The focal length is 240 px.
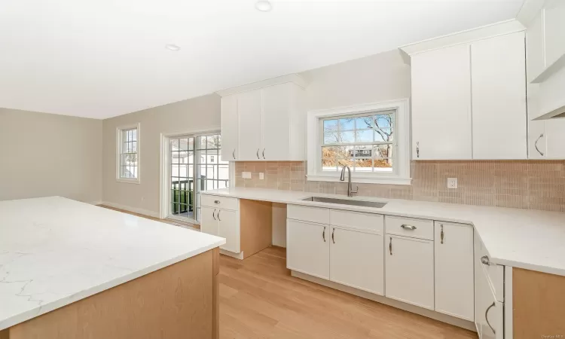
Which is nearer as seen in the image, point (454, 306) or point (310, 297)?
point (454, 306)

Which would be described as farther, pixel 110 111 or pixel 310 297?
pixel 110 111

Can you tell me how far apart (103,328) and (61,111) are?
6972mm

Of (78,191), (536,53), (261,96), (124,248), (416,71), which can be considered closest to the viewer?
(124,248)

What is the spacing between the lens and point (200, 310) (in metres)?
1.14

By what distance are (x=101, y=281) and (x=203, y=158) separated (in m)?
4.05

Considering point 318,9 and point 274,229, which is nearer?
point 318,9

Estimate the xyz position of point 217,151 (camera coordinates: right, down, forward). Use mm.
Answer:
(-1201, -340, 4508)

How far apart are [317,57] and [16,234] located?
9.41 ft

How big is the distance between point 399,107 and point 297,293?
2205 mm

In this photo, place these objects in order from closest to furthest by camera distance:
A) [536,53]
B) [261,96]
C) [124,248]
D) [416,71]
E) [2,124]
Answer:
1. [124,248]
2. [536,53]
3. [416,71]
4. [261,96]
5. [2,124]

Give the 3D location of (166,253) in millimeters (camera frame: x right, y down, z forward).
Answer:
(-504, 364, 1060)

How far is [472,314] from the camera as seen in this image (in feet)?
5.88

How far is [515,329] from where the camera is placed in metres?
1.10

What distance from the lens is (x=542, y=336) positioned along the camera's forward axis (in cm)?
105

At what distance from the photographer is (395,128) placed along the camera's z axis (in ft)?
8.96

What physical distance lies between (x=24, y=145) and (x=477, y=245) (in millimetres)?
8231

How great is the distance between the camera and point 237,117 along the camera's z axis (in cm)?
352

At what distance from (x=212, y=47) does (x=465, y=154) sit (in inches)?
102

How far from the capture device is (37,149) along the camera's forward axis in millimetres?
5707

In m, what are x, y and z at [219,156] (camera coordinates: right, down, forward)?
(-1.15, -0.24, 4.47)

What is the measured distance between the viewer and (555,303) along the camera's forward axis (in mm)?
1037

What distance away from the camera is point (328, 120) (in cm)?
320
